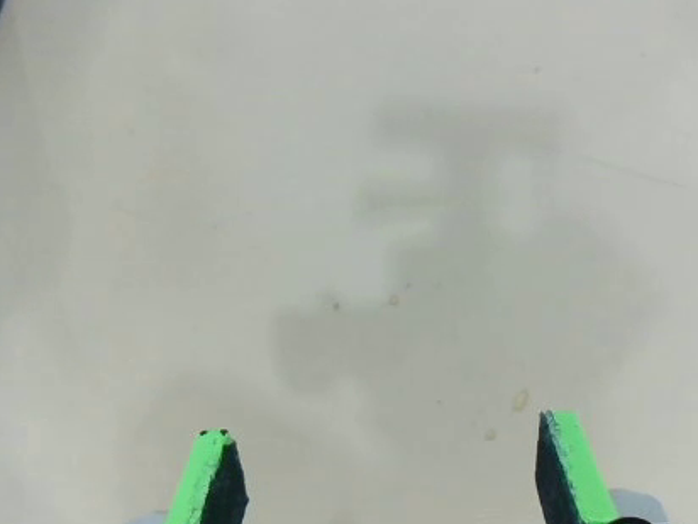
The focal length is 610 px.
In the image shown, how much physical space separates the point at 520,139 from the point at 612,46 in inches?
2.52

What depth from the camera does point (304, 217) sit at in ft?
0.913

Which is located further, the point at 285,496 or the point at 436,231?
the point at 285,496

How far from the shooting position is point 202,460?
0.408 feet

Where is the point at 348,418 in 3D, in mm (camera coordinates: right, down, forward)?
(-1, 76, 292)

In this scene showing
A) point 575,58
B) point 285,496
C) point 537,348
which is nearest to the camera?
point 575,58

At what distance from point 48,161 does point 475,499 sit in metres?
0.278

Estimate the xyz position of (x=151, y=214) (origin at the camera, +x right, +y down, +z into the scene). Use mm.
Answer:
(-95, -23, 284)

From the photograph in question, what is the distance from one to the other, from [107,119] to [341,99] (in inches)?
4.50

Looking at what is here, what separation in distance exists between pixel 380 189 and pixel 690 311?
16.4cm

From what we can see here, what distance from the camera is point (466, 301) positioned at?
27.8cm

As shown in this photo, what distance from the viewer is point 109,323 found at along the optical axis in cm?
29.4

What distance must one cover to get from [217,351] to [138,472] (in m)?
0.087

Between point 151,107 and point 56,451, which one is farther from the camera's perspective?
point 56,451

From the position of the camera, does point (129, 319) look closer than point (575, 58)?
No

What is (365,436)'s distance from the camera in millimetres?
292

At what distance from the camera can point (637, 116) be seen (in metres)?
0.258

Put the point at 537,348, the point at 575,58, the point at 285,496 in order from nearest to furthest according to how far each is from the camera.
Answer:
the point at 575,58
the point at 537,348
the point at 285,496

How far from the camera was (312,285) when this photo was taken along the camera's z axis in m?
0.283

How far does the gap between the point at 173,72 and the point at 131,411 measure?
0.171 m

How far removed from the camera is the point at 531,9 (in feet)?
0.838

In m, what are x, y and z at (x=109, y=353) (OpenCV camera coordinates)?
(-0.123, 0.045, 0.296)

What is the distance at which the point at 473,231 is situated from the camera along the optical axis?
0.897 feet
